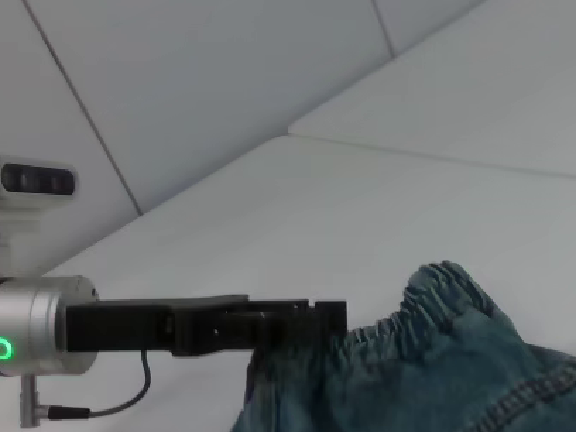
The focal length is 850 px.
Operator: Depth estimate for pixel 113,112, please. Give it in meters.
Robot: 0.952
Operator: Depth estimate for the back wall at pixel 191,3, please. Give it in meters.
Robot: 0.970
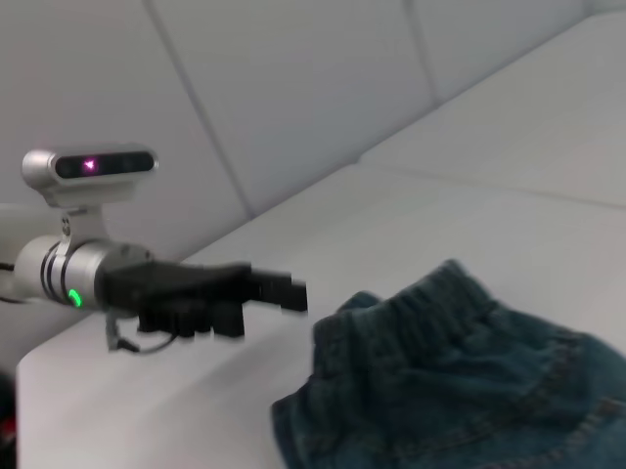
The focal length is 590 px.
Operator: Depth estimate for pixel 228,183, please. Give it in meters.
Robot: 0.945
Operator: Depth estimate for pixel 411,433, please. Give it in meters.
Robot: 0.399
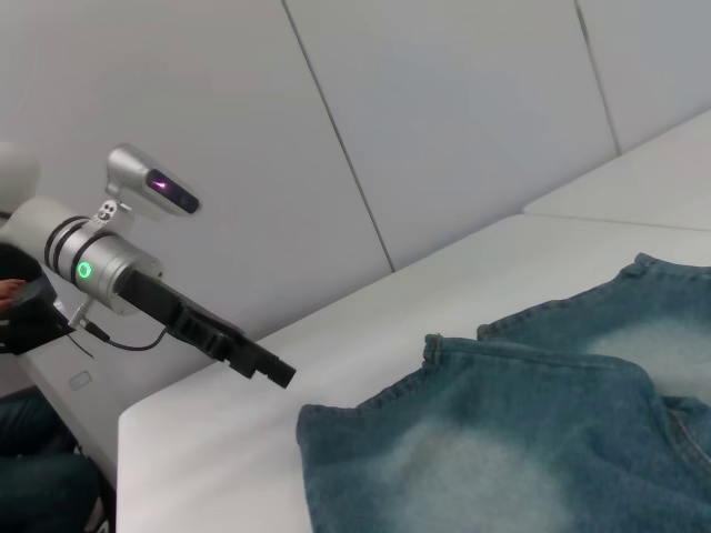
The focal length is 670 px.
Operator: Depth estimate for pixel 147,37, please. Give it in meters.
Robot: 0.788
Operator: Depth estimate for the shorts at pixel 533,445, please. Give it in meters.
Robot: 0.431
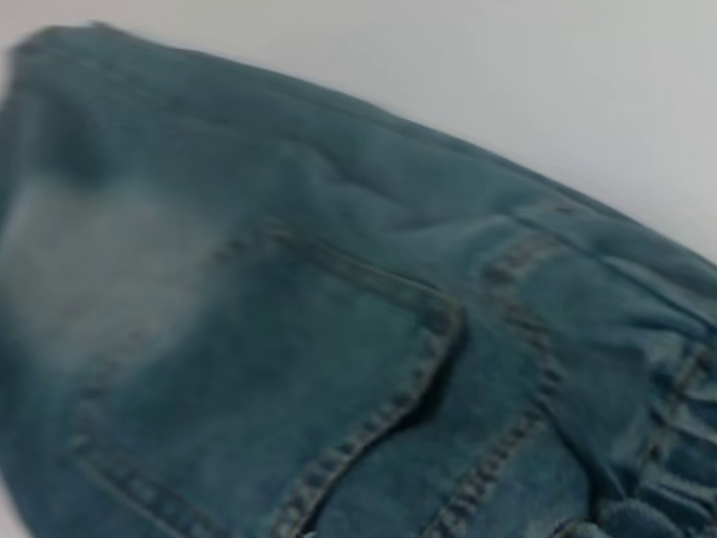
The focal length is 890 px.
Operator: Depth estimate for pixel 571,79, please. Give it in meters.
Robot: 0.353
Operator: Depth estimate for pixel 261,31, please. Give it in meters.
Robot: 0.468
